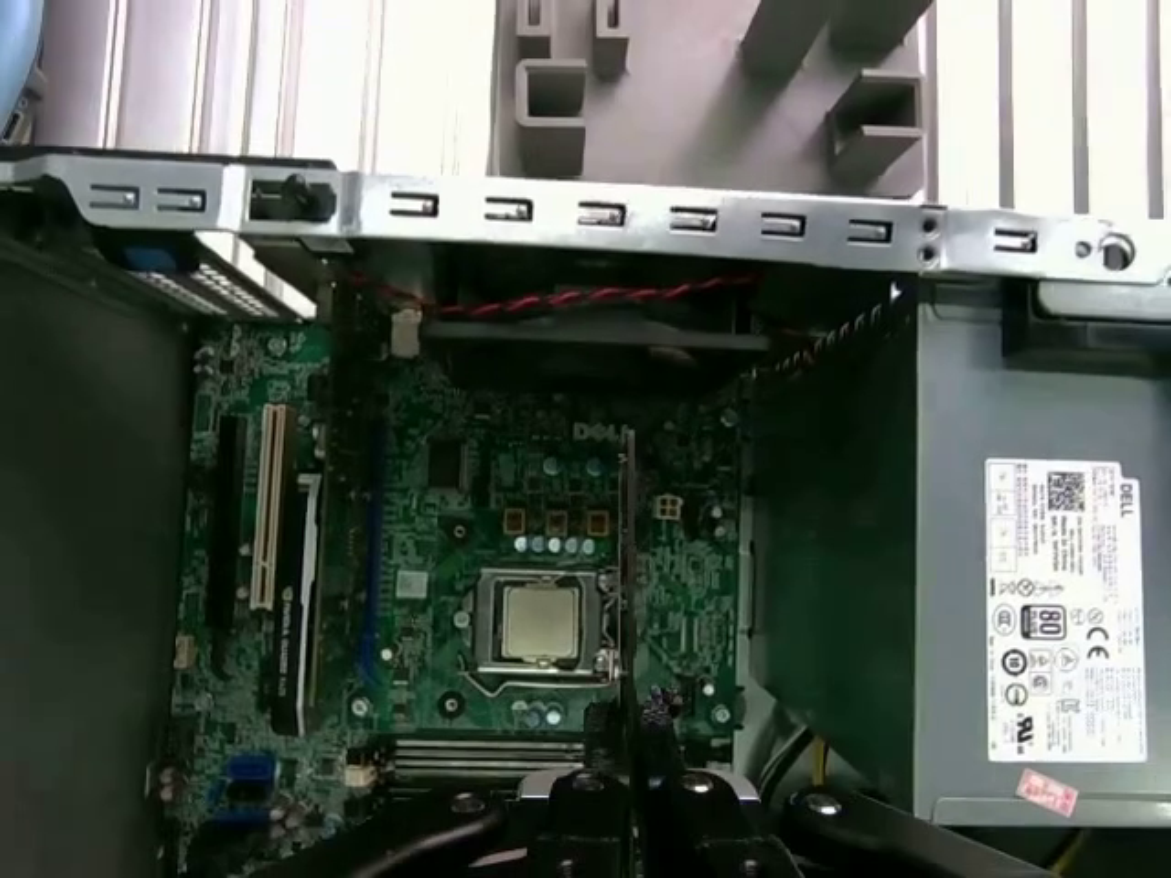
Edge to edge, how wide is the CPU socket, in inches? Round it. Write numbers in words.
two inches
